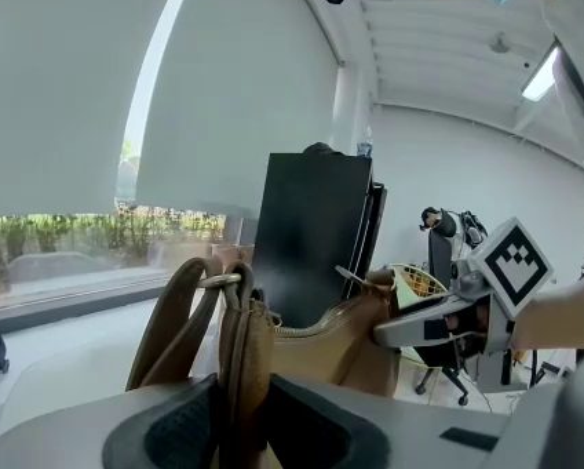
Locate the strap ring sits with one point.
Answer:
(238, 335)

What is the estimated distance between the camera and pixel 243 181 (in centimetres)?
101.8

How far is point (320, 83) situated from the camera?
65.70 inches

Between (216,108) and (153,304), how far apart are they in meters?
0.860

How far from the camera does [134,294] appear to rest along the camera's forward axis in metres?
0.640

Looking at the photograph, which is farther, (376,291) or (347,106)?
(347,106)

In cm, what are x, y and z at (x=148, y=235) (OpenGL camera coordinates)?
(-65.2, 1.6, -80.9)

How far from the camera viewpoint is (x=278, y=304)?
2.446 ft

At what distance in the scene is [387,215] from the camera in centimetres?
289.0

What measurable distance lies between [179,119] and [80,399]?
851 millimetres

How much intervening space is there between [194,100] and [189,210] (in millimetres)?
427

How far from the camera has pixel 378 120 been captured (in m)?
2.919

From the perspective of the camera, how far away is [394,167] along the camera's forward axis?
286.8cm

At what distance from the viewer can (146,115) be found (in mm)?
528

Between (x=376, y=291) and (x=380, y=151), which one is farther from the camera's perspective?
(x=380, y=151)

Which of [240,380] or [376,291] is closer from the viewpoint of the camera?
[240,380]

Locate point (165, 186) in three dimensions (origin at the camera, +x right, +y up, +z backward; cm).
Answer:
(-42.8, 18.1, -64.0)
